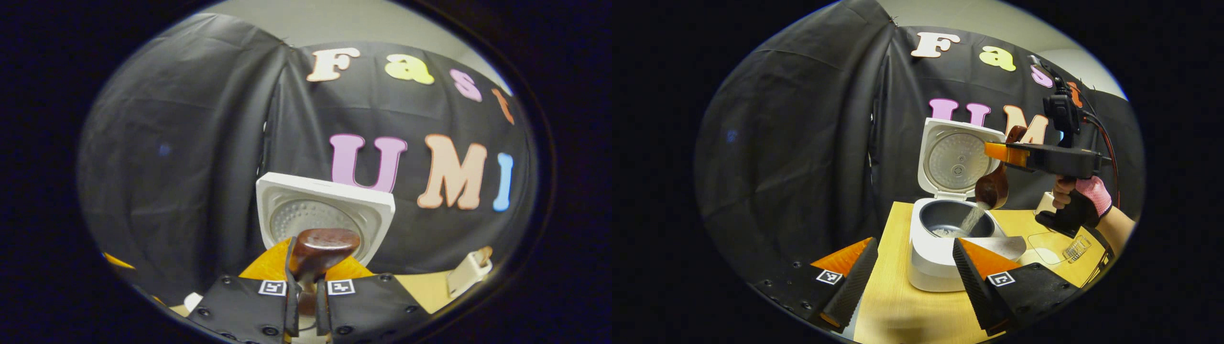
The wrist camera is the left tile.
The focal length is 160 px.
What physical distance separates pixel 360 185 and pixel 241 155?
47.1 cm

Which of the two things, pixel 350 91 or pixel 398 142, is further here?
pixel 350 91

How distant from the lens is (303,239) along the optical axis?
0.07 metres

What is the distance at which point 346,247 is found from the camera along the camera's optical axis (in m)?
0.06

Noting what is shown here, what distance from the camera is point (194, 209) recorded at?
1.698ft

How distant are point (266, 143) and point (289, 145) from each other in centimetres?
10.4

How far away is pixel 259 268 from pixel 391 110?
26.11 inches

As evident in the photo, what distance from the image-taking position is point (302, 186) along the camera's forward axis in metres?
0.20

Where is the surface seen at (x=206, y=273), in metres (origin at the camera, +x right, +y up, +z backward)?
(-0.503, -0.554, -0.493)

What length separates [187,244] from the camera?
1.434 ft

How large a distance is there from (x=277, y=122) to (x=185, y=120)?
399mm

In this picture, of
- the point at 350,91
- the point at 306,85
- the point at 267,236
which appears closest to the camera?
the point at 267,236

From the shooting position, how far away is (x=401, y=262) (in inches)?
18.95

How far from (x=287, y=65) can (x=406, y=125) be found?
28.44 inches

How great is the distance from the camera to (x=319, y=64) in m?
0.60

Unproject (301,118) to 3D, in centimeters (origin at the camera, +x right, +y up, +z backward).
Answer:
(-2.0, 29.1, -63.5)

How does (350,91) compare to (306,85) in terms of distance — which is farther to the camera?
(306,85)

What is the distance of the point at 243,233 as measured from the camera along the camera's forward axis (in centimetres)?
59.5

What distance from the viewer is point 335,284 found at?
6.3 cm

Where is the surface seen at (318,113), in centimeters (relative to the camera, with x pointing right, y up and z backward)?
(5.8, 31.8, -62.6)

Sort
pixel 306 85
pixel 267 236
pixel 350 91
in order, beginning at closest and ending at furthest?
pixel 267 236 < pixel 350 91 < pixel 306 85

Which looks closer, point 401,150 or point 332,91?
point 401,150

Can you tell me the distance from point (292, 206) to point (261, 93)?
0.63 m
